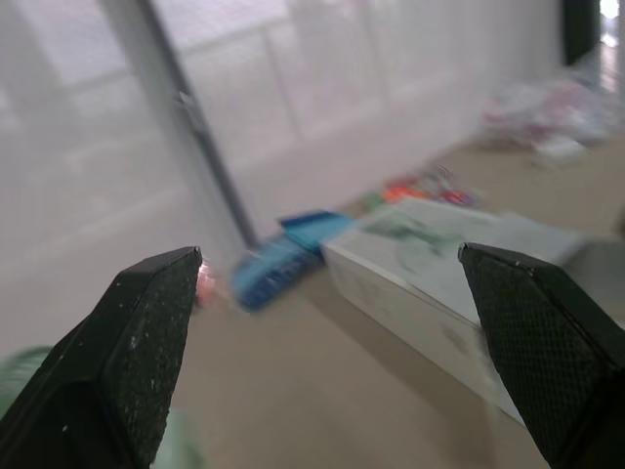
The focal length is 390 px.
Input: Tell me the distance between the camera and the spot at pixel x=300, y=113. Answer in mm. A rough figure will do. Leave out the unit.
Output: 848
Input: Range to the spot at pixel x=442, y=362, in mm? A rough figure will do. Leave out the unit.
Output: 351
Input: Checking: how far is the spot at pixel x=169, y=132 from my camera right now, in mm? A rough figure will do. Leave out the unit.
Output: 740
